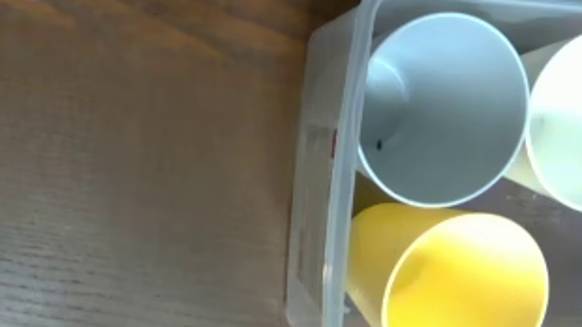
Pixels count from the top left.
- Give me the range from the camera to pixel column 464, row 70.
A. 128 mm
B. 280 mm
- B
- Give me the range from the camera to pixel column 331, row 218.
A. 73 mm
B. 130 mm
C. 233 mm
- C
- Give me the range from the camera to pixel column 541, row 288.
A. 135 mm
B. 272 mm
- B
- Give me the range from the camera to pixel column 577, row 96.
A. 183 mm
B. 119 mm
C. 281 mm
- C
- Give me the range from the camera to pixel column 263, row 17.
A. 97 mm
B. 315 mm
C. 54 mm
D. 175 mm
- B
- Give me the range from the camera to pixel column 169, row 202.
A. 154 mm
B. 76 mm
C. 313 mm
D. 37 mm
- C
